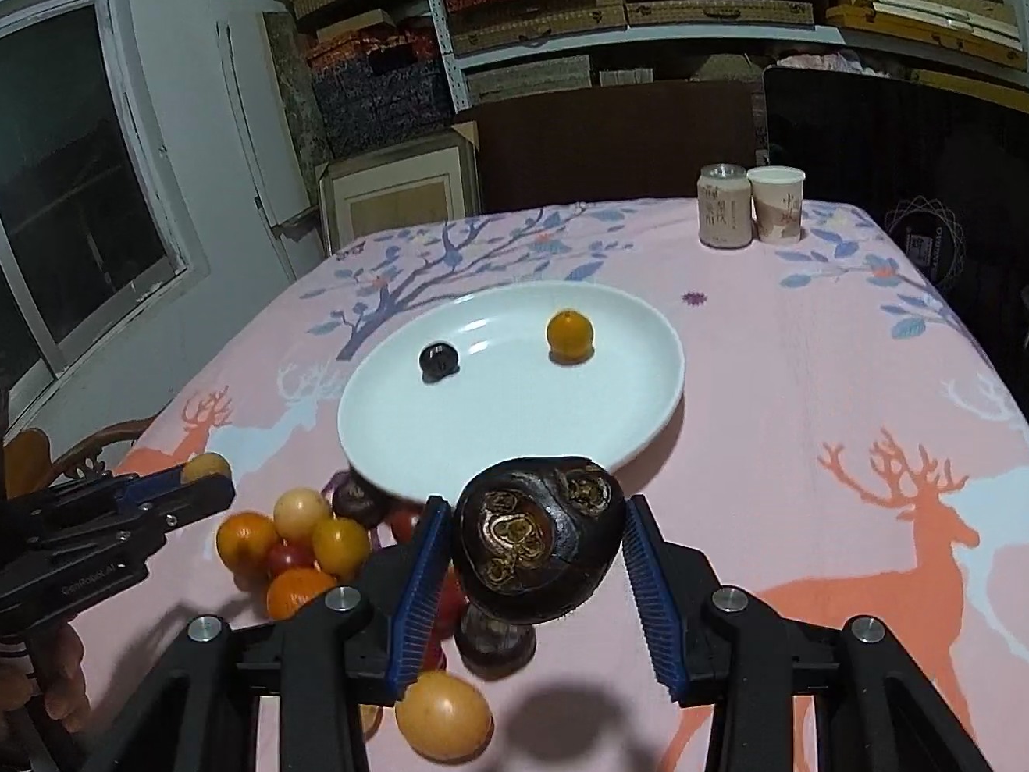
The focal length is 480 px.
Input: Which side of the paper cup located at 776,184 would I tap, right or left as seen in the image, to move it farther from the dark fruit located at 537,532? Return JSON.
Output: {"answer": "left"}
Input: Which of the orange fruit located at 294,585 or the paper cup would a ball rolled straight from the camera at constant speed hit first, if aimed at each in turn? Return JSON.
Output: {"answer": "the orange fruit"}
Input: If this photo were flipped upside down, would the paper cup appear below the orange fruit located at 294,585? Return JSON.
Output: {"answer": "yes"}
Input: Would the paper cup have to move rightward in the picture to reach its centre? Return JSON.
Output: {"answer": "no"}
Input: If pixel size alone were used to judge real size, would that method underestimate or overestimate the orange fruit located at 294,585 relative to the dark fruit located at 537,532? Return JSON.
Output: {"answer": "underestimate"}
